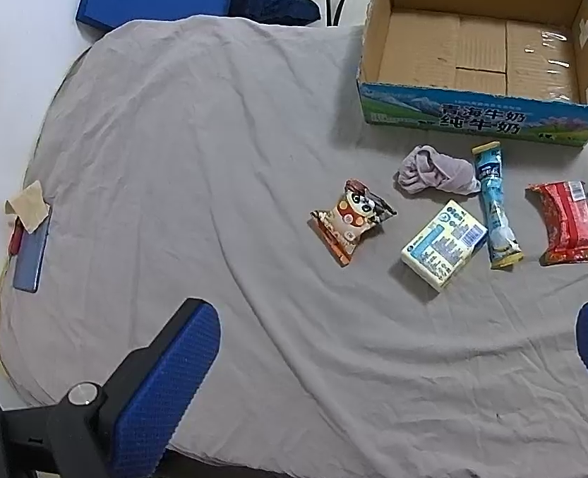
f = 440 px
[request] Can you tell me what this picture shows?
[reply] A gripper with blue pads reaches over a grey cloth-covered surface holding several snack packets, a crumpled cloth and an open box.
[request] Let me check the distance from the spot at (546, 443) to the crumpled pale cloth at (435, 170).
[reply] 35.2 cm
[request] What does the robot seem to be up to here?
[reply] It seems to be getting ready to pick up one of the items laid out on the table, perhaps to put it in the box.
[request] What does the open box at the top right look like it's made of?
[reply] It looks like it's made of cardboard.
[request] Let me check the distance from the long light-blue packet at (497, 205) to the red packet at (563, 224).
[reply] 8.5 cm
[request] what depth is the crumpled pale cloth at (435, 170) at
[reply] 49.3 cm
